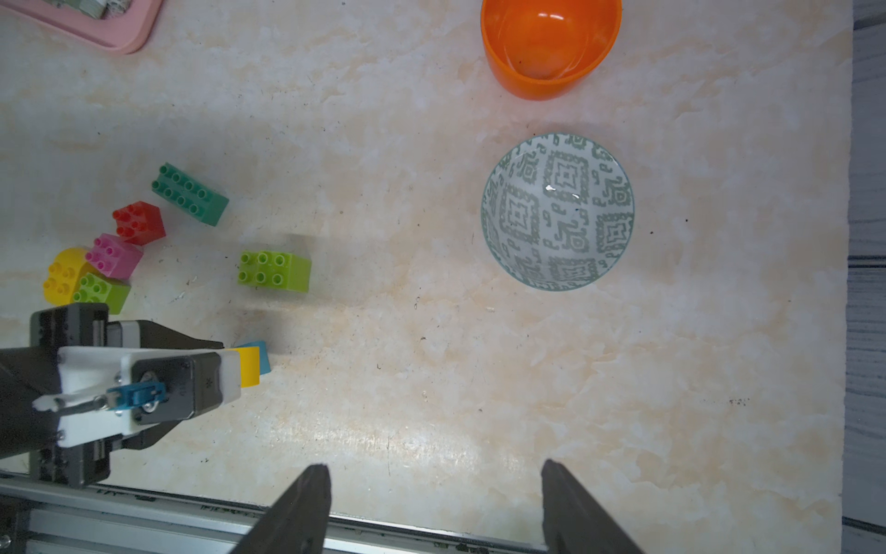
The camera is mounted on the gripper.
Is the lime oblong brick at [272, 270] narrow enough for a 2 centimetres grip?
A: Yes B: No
B: No
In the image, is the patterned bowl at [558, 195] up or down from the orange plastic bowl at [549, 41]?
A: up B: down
B: down
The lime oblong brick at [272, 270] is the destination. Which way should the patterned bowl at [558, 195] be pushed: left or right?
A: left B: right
A: left
